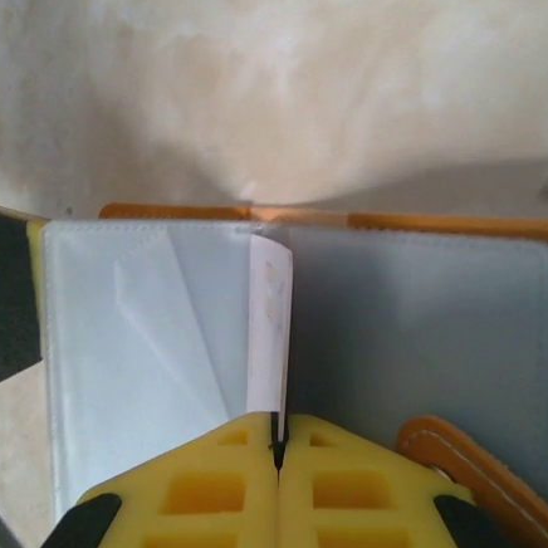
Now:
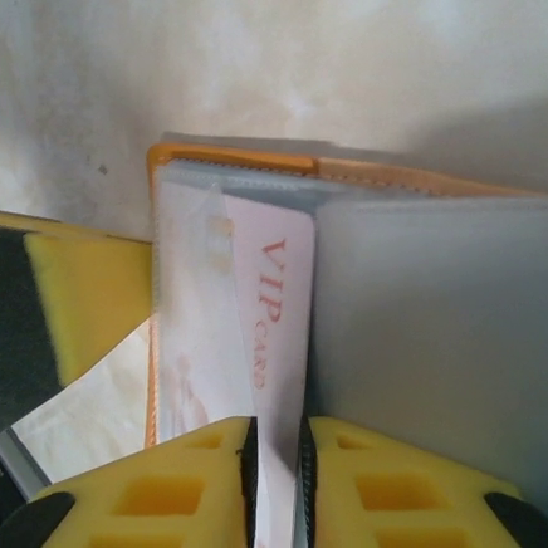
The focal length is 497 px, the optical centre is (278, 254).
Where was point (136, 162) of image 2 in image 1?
[96, 205]
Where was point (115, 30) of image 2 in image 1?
[85, 108]
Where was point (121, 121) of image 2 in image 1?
[86, 174]
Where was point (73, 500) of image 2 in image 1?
on the gripper
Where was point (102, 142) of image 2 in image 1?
[71, 192]
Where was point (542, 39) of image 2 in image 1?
[334, 107]
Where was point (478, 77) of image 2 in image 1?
[305, 130]
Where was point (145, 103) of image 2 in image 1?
[105, 160]
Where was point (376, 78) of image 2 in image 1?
[252, 134]
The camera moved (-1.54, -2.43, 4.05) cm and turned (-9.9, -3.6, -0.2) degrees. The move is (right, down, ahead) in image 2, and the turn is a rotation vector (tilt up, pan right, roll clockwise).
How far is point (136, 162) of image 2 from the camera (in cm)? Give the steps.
Same point in image 1: (96, 205)
Lens distortion: small
Without the rotation = (96, 205) rotated by (9.9, 3.6, 0.2) degrees = (126, 117)
Shift in y = 117 - 162 = -45 px
Pixels from centre = 117 - 254 = -137 px
Depth = (focal length × move down - pixels from centre × move ahead) / shift = (497 × (-2.43) - (-137) × 4.05) / (-45) = (-1207.71 - (-554.85)) / (-45) = -652.86 / (-45) = 14.5 cm
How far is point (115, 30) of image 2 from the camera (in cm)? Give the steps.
Same point in image 1: (85, 108)
Lens distortion: small
Without the rotation = (85, 108) rotated by (9.9, 3.6, 0.2) degrees = (109, 13)
Shift in y = 13 - 30 = -17 px
Pixels from centre = 13 - 254 = -241 px
Depth = (focal length × move down - pixels from centre × move ahead) / shift = (497 × (-2.43) - (-241) × 4.05) / (-17) = (-1207.71 - (-976.05)) / (-17) = -231.66 / (-17) = 13.6 cm
